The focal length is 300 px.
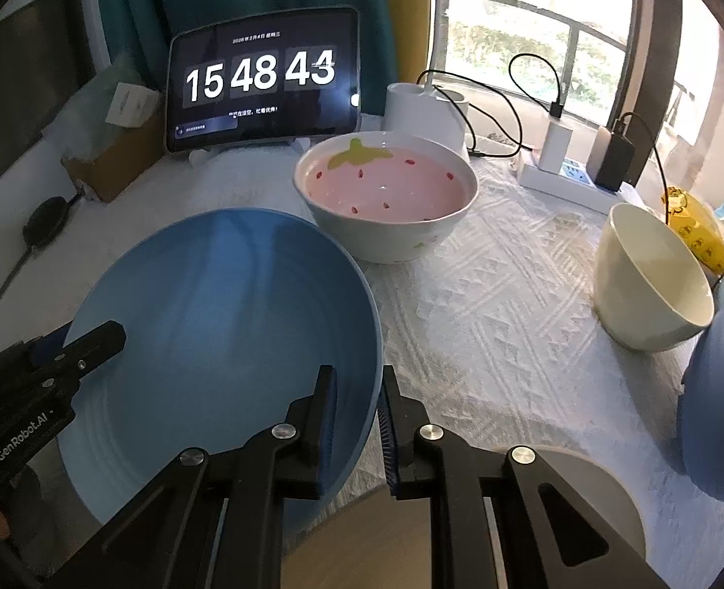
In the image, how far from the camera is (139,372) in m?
0.142

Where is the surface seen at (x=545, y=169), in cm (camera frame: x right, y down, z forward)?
(19.2, -12.9, 25.5)

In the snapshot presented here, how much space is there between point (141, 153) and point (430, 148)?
347 mm

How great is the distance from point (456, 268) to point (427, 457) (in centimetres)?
15.7

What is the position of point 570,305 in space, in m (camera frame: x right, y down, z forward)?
(0.156, 0.008, 0.188)

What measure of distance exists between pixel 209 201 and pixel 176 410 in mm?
197

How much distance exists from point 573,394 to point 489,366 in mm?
63

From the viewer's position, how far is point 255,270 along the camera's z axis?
0.176m

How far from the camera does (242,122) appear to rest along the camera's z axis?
28.8 cm

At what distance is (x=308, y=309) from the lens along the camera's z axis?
0.525 ft

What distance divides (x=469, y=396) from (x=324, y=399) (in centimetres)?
9.7

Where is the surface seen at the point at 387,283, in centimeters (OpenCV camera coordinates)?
(1.6, -0.7, 19.9)

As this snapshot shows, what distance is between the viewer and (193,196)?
0.259 meters

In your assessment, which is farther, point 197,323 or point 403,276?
point 403,276

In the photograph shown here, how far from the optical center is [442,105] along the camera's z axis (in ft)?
0.841

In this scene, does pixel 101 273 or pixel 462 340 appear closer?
pixel 462 340

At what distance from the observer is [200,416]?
0.136 m

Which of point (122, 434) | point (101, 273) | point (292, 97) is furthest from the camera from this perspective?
point (292, 97)

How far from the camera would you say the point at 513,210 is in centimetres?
25.0

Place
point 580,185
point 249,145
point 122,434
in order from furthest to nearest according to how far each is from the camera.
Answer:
point 249,145 > point 580,185 > point 122,434

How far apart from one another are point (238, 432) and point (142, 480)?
0.217 ft

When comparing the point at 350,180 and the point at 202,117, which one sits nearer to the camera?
the point at 350,180

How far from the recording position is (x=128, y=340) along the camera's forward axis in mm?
149
